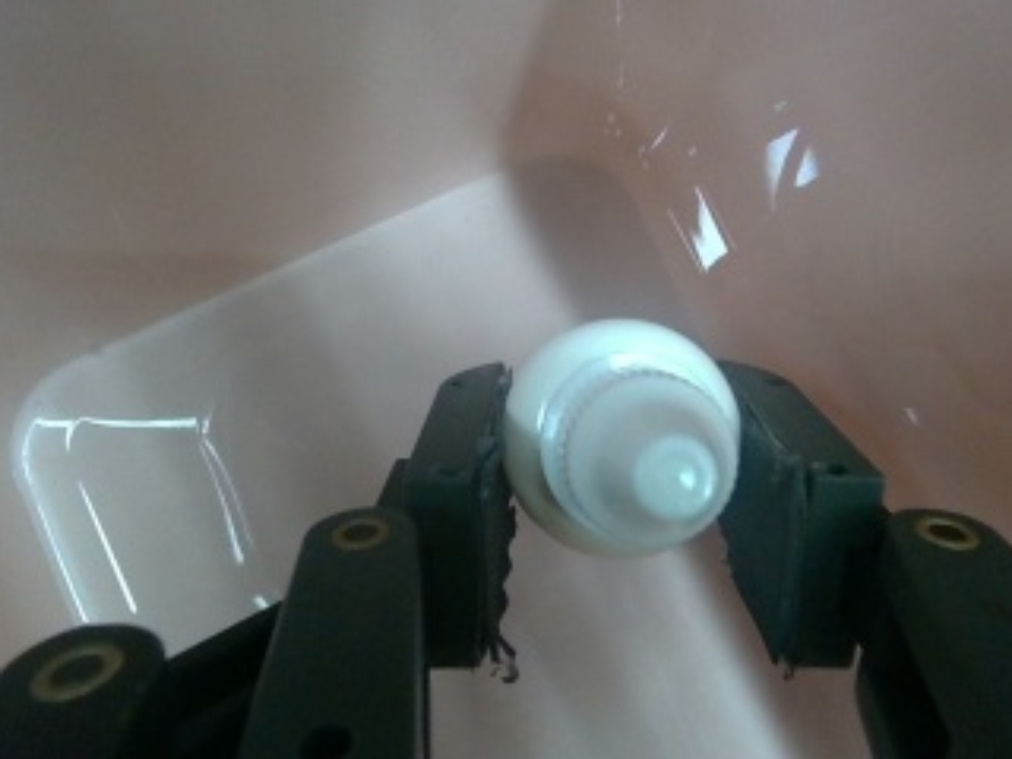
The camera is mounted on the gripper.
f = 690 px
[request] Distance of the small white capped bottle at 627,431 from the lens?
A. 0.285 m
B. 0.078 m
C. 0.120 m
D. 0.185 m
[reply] B.
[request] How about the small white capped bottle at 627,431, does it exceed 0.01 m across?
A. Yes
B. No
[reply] A.
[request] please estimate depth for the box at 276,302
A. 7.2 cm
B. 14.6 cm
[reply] B.
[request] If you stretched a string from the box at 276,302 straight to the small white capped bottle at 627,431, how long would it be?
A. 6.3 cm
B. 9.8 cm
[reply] B.
